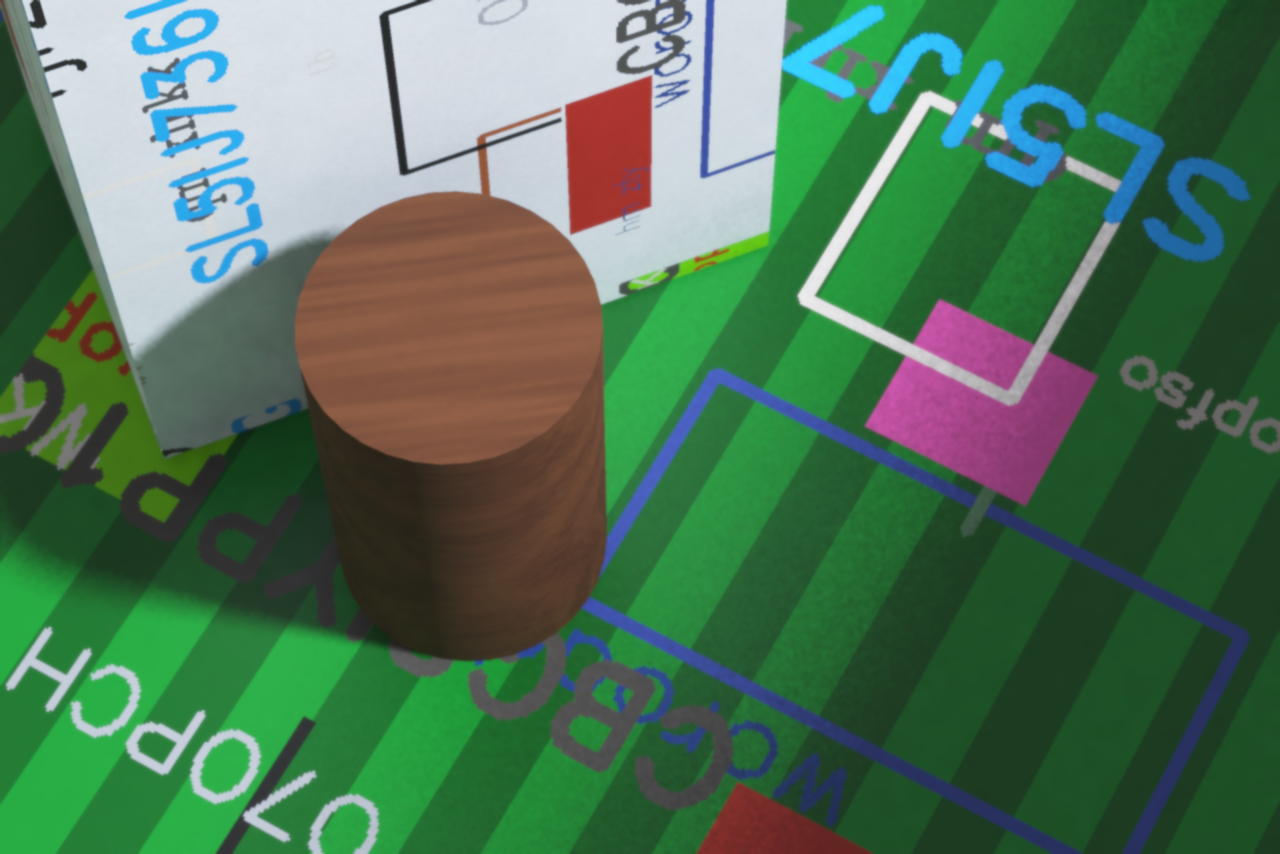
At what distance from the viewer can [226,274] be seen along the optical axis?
1.434ft

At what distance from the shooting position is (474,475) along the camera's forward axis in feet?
1.336

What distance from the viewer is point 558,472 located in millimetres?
419

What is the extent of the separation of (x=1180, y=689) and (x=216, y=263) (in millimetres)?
149

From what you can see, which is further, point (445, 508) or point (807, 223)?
point (807, 223)

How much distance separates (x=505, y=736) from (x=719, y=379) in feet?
0.212

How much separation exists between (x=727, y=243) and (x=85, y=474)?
101mm

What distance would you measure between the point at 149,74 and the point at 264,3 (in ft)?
0.055

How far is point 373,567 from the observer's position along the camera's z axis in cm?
44.4

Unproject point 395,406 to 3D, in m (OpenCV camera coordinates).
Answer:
(-0.031, -0.003, 0.407)

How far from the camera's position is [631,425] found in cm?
48.0

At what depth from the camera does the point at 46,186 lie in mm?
497

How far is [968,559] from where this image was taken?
1.543 feet

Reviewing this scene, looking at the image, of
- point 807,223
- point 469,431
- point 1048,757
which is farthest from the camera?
point 807,223

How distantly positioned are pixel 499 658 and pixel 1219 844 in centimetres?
10.5

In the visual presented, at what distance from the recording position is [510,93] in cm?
42.5

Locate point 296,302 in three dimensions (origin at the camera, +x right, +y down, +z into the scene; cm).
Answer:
(-4.8, -1.7, 45.1)

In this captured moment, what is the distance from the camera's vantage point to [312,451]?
478 mm

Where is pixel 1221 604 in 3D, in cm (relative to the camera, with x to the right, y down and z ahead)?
(8.4, 2.6, 46.7)

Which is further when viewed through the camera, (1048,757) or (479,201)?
(1048,757)

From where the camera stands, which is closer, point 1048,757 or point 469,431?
point 469,431

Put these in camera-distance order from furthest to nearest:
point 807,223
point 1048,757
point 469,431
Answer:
point 807,223 → point 1048,757 → point 469,431

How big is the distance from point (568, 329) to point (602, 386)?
1.4cm
